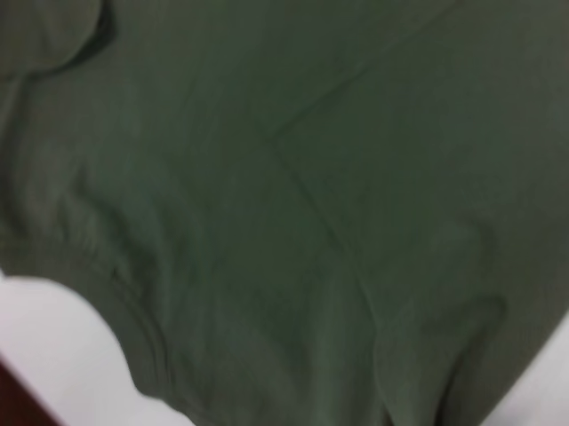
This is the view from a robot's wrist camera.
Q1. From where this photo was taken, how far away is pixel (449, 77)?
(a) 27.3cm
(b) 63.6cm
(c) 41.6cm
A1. a

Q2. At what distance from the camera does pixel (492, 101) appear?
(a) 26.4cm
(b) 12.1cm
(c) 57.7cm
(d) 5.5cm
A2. a

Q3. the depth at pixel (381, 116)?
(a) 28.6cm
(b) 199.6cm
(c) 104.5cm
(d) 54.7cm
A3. a

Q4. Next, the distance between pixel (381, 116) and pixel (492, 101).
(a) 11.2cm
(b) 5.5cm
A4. b

